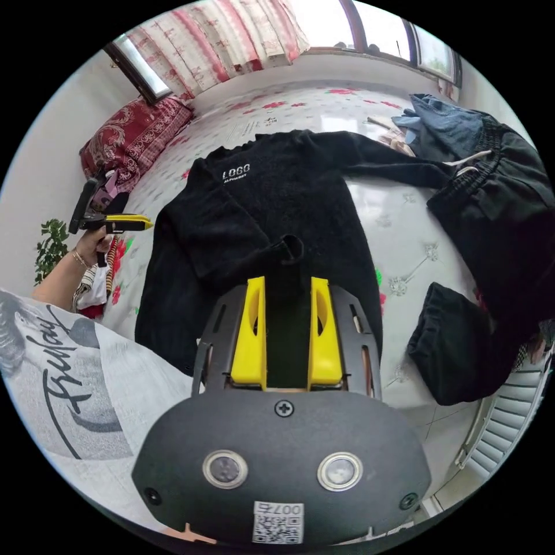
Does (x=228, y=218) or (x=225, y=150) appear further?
(x=225, y=150)

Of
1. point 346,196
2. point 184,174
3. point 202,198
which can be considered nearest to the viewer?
point 346,196

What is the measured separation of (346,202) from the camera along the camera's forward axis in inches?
12.90

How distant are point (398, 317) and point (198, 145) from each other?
129.6 cm

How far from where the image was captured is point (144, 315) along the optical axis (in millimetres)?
385

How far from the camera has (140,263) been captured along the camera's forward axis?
0.508 metres

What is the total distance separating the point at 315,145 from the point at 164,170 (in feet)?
3.217

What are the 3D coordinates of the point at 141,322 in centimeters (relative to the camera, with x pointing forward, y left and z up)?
(37.9, 39.5, -11.6)

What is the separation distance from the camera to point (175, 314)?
0.358m

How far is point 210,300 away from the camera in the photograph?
0.338 metres

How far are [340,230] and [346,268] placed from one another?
0.086m

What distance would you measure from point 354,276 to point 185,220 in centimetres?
47.6

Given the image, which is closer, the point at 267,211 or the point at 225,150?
the point at 267,211

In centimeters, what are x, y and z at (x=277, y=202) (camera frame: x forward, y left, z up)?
(37.9, -0.5, 20.2)

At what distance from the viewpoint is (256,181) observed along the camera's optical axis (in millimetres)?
425

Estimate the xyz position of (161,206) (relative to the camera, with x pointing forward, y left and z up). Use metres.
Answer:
(0.589, 0.520, 0.351)

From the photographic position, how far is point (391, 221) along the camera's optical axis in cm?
31.7

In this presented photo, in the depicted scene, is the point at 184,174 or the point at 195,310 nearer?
the point at 195,310

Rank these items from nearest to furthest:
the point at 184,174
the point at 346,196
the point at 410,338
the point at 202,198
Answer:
the point at 410,338
the point at 346,196
the point at 202,198
the point at 184,174

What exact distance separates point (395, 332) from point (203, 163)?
0.837 m

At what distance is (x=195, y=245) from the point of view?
38.3 centimetres

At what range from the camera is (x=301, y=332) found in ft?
0.933

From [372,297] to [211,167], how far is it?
2.274ft
